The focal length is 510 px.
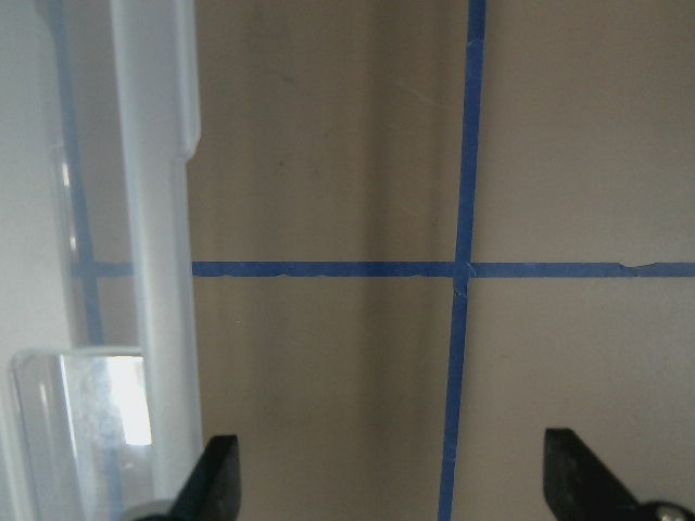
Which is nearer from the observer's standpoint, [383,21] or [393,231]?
[383,21]

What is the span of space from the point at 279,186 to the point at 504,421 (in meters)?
0.224

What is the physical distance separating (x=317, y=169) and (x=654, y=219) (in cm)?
21.6

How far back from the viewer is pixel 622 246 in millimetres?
325

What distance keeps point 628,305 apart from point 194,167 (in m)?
0.293

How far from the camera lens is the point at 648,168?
31.3 cm

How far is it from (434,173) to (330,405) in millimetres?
171

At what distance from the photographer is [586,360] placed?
1.132 ft

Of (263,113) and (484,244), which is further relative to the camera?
(484,244)

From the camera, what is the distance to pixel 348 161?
0.307 m

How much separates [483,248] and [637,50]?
145 mm

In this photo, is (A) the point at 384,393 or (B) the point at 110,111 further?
(A) the point at 384,393

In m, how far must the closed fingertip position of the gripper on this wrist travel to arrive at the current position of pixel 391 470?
0.224

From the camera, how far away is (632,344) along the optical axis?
34.3 centimetres

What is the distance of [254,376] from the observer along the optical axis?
34.1 cm

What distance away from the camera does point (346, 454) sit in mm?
358

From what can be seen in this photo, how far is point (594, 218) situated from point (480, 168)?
81 millimetres

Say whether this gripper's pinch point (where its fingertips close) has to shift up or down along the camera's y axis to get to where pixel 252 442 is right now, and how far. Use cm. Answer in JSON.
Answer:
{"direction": "down", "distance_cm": 7.0}

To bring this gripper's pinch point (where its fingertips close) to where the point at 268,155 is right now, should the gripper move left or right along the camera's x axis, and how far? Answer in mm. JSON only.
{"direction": "left", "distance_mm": 61}

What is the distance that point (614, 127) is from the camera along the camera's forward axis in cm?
30.6

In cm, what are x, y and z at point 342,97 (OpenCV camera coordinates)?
(-0.4, -9.6, 29.7)

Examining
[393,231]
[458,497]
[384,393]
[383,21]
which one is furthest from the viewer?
[458,497]

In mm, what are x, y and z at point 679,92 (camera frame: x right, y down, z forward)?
(198, -101, 302)

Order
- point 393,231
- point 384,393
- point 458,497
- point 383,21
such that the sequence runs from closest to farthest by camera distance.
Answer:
1. point 383,21
2. point 393,231
3. point 384,393
4. point 458,497

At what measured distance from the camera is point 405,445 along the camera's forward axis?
35.8 centimetres

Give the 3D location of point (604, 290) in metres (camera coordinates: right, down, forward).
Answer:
(0.167, 0.020, 0.332)

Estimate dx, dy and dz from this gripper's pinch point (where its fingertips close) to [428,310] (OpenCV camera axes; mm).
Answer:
(40, -24, 172)
